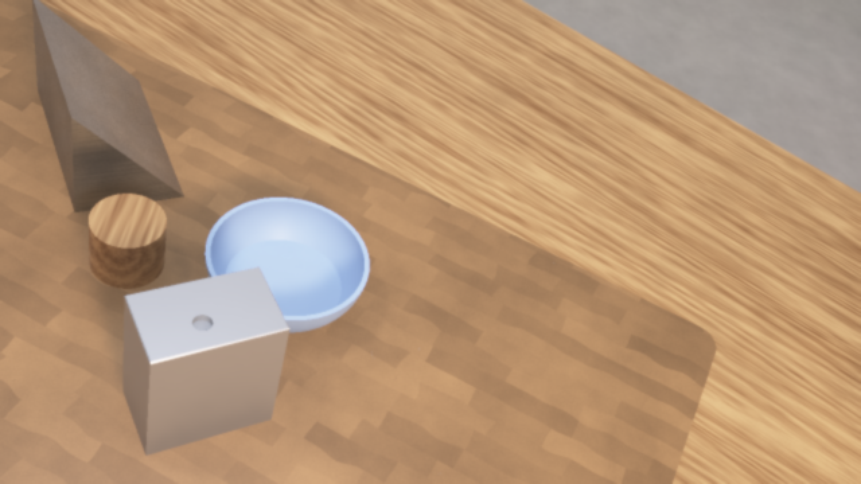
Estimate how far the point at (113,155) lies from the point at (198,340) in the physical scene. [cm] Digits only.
16.1
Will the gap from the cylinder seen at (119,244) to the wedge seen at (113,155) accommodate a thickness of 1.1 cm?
Yes
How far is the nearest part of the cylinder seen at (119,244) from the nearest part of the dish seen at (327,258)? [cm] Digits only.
2.2
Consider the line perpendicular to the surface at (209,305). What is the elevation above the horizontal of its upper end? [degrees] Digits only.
90
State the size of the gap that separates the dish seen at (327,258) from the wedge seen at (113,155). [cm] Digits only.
4.8
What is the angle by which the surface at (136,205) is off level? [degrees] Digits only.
0
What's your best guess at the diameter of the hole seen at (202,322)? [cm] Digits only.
0.9
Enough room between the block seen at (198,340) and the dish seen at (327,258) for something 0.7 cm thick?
Yes
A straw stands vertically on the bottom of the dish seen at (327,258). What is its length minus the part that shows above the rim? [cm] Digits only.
2.3
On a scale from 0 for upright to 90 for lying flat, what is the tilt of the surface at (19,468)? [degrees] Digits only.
90
